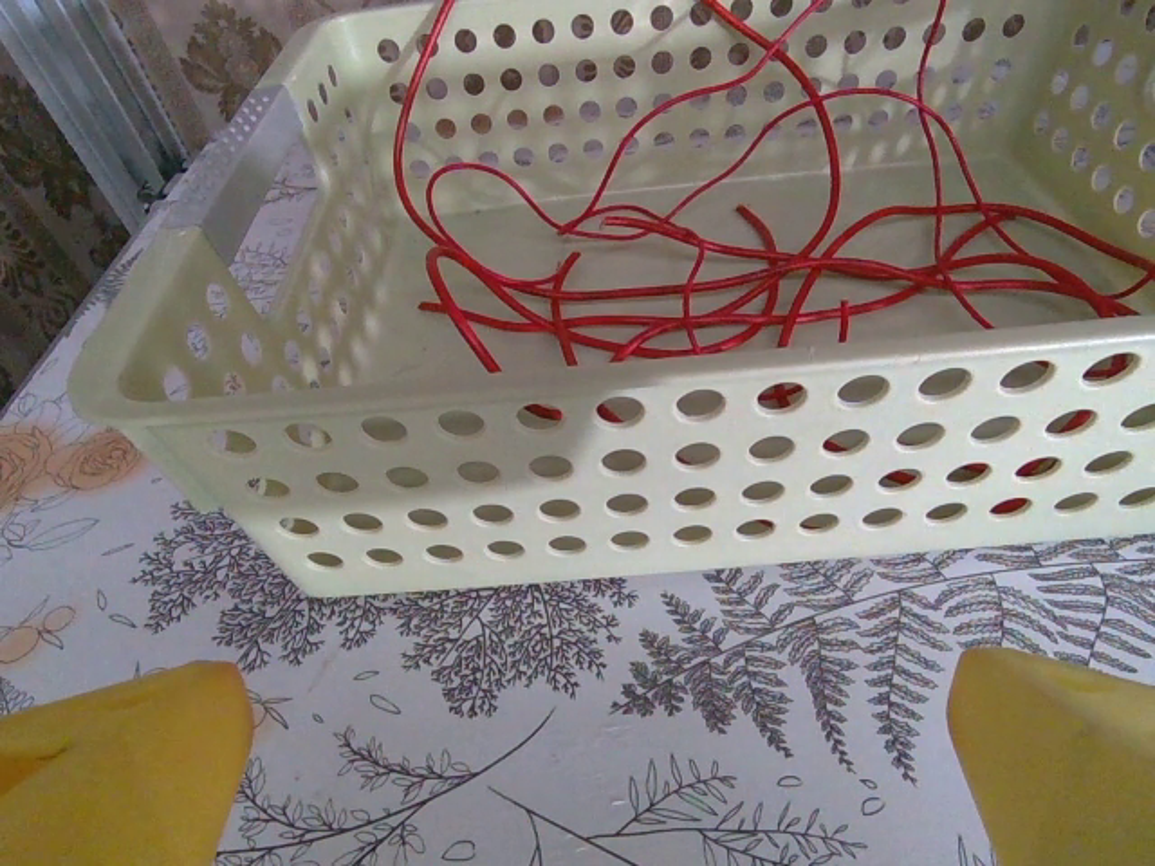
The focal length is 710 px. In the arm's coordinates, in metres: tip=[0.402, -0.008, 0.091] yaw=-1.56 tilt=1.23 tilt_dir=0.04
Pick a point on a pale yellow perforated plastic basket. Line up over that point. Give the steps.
Pale yellow perforated plastic basket: at (387, 468)
Going straight down, the gripper lands at: (628, 841)
Error right in the picture ≈ -0.041 m
Error up in the picture ≈ 0.052 m
Picture right, in the arm's axes = (cos(yaw), sin(yaw)) = (cos(-1.56), sin(-1.56)) = (0.011, -1.000)
Picture up, in the arm's axes = (-sin(yaw), cos(yaw)) = (1.000, 0.011)
Move = error right × picture right + error up × picture up = -0.041 × (0.011, -1.000) + 0.052 × (1.000, 0.011) = (0.052, 0.042) m
New position = tip + move = (0.402, -0.008) + (0.052, 0.042) = (0.454, 0.034) m
Distance to move = √(0.052² + 0.042²) = 0.067 m
Lined up before moving (within 0.02 m)? 0.067 ≥ 0.02, so no
